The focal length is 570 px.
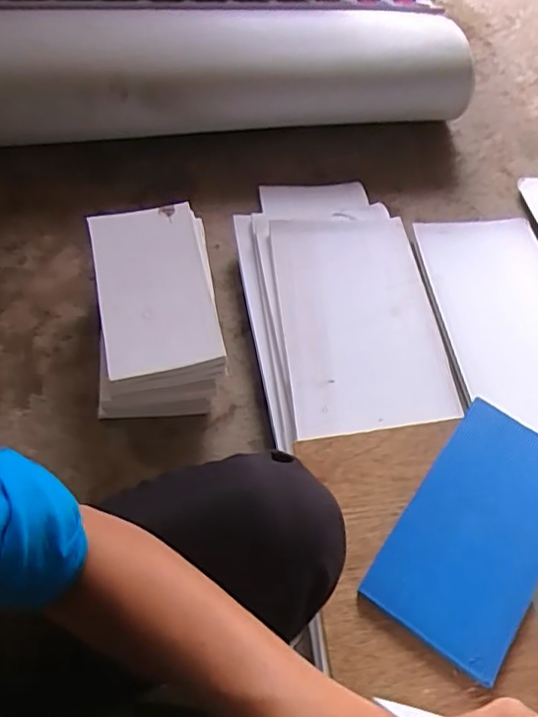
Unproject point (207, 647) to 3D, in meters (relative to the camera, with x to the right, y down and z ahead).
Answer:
(-0.030, 0.142, 0.280)

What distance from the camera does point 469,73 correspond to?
101.4 centimetres

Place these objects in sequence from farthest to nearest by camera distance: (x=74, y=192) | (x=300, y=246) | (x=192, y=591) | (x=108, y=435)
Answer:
(x=74, y=192), (x=300, y=246), (x=108, y=435), (x=192, y=591)

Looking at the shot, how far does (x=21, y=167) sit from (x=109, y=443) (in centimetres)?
59.5

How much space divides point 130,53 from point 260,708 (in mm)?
1189

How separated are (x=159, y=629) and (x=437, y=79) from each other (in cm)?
102.3

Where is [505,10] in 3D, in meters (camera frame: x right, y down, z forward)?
(0.593, -0.872, 1.425)

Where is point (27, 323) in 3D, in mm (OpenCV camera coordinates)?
(-377, -54, 886)

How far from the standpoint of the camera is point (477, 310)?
36.59 inches

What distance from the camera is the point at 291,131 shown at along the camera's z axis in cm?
110.0

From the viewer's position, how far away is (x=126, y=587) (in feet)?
0.97

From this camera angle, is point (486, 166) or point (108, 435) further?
point (486, 166)

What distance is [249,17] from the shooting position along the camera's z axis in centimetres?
108.6

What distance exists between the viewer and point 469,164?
111.9 cm

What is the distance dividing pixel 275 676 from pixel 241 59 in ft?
3.52

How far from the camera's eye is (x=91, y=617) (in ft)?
1.00

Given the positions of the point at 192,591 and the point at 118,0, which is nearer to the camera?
the point at 192,591

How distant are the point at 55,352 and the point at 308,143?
0.63 m

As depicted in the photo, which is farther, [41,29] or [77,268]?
[41,29]

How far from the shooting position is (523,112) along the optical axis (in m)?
1.21

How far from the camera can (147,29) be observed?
1.10 meters

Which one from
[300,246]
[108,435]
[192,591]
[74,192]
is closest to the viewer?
[192,591]

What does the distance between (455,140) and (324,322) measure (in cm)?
59.1
